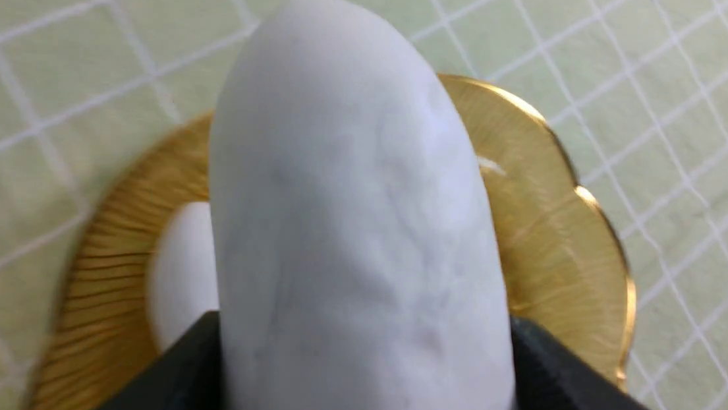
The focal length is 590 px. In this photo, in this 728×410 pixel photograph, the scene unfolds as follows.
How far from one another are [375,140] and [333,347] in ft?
0.111

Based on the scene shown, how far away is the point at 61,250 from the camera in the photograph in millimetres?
235

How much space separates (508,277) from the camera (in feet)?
1.006

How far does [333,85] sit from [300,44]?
0.012m

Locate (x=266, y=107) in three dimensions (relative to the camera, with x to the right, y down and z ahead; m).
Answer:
(-0.017, -0.017, 0.103)

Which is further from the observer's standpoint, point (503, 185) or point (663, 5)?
point (663, 5)

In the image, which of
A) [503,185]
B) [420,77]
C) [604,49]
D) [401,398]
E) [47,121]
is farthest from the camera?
[604,49]

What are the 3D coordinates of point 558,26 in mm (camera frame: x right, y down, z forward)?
(114, -105, 355)

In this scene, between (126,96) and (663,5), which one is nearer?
(126,96)

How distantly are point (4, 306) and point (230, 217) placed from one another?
6.57 inches

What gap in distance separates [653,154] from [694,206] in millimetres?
43

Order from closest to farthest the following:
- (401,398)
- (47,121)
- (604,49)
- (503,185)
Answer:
(401,398) → (47,121) → (503,185) → (604,49)

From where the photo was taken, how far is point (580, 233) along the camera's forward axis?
0.302 meters

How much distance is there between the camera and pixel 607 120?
1.170 feet

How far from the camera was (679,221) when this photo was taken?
0.365m

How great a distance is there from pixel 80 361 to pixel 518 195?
0.212 metres

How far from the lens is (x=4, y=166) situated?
23.1 cm

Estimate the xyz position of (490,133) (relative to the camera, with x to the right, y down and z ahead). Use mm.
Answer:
(62, -35, 295)

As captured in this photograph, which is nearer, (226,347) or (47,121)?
(226,347)

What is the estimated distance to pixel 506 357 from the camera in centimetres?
10.1

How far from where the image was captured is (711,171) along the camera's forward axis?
38.4 cm

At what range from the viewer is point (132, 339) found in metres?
0.211

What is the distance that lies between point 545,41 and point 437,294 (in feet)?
0.958
